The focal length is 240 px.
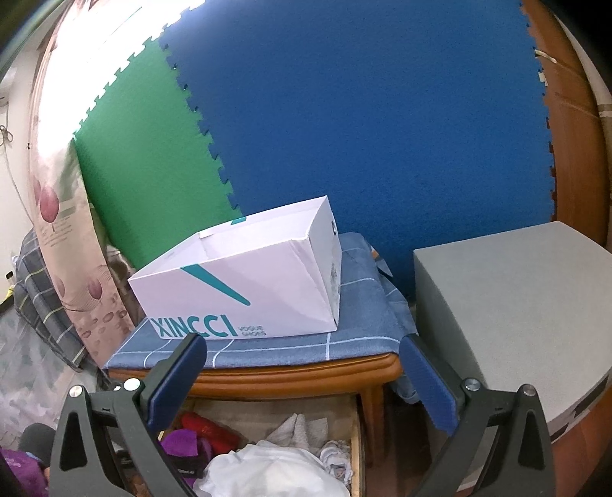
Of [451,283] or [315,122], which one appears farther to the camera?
[315,122]

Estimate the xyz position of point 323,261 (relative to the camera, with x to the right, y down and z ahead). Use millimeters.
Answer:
(24, -3, 257)

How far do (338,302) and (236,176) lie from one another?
0.452 metres

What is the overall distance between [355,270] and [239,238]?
246 millimetres

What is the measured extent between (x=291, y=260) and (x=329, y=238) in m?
0.126

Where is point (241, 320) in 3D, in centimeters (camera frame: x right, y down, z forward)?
(-7.2, 6.8, 27.1)

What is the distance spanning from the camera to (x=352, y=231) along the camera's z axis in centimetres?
58.6

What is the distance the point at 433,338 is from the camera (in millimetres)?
357

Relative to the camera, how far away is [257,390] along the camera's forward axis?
22.5cm

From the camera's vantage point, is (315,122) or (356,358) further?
(315,122)

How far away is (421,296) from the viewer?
1.390 ft

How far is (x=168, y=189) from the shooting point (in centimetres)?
61.4

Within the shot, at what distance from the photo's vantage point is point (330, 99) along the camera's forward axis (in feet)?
1.444

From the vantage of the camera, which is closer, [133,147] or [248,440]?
[248,440]

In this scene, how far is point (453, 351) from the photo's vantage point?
0.826 ft

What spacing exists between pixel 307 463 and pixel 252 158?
2.091 feet

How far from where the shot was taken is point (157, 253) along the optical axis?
739mm

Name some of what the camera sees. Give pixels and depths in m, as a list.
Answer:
- white shoe box (245, 283): 0.243 m
- blue checked cloth (363, 317): 0.260 m
